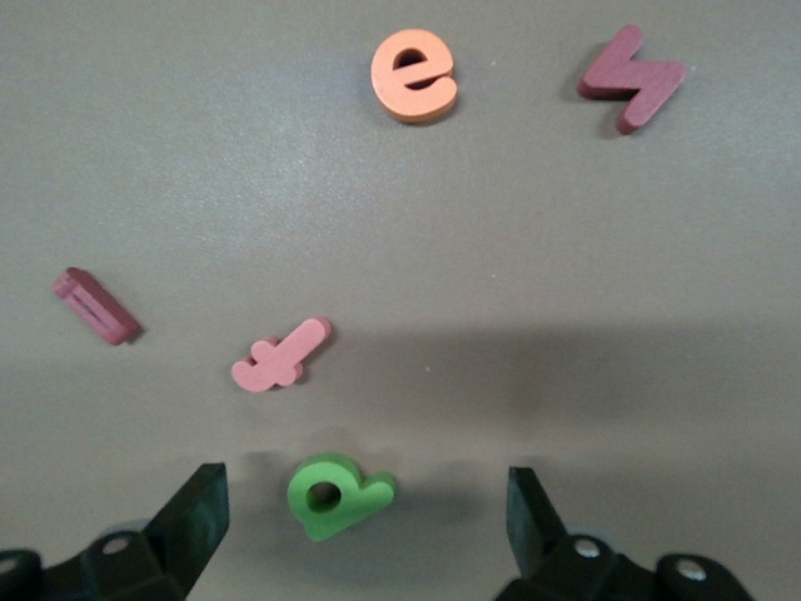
**Question:** If a gripper meant to grasp the leftmost of the dark red bar or the dark red zigzag letter in the image slipped onto the other one, which did it end up grasping?
Options: the dark red zigzag letter | the dark red bar
**Answer:** the dark red zigzag letter

**Question:** If the dark red bar were pushed directly toward the centre of the photo, which way would it move in the image, right or left?
Options: left | right
**Answer:** right

**Question:** If someone accidentally deleted half the image and the dark red zigzag letter vanished, which half went, left or right?
Options: left | right
**Answer:** right

